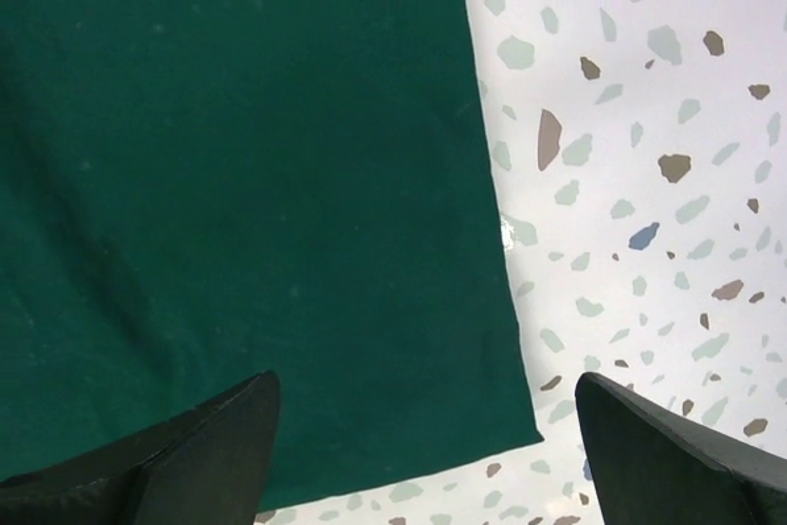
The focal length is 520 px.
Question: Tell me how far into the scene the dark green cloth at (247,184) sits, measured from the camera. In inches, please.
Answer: approx. 8.8 inches

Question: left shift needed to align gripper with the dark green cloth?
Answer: yes

